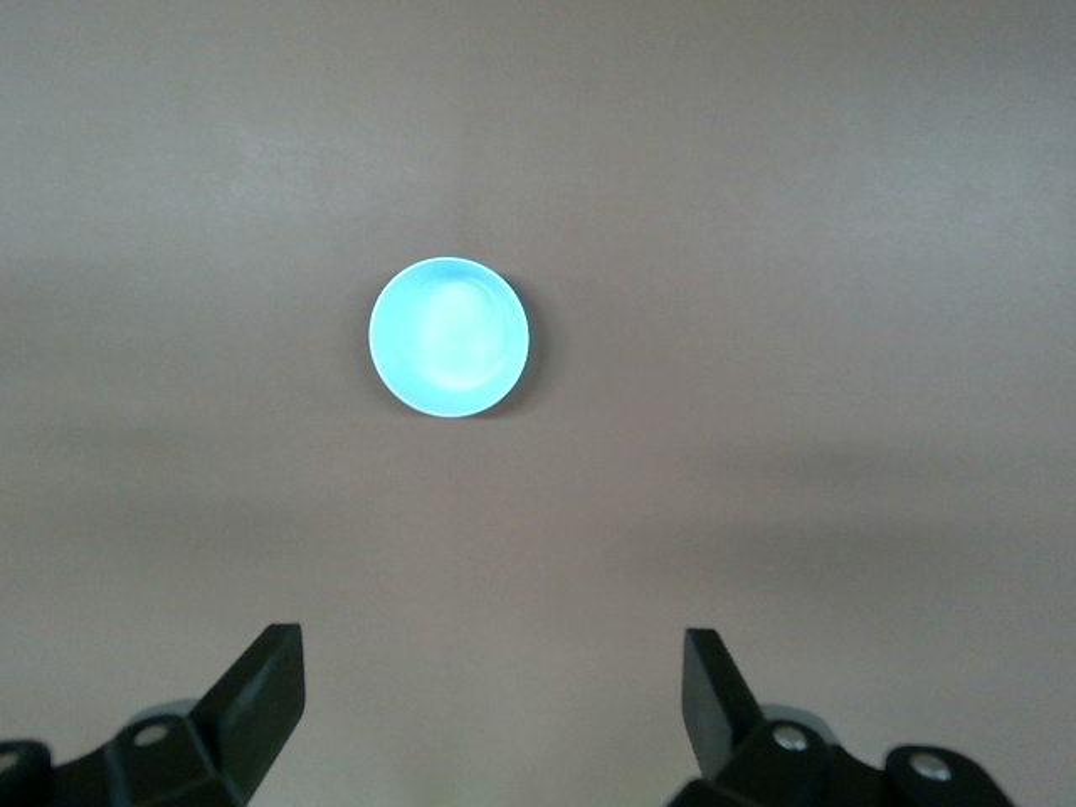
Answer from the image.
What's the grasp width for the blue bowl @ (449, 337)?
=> about 12 centimeters
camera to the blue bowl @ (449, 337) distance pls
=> about 52 centimeters
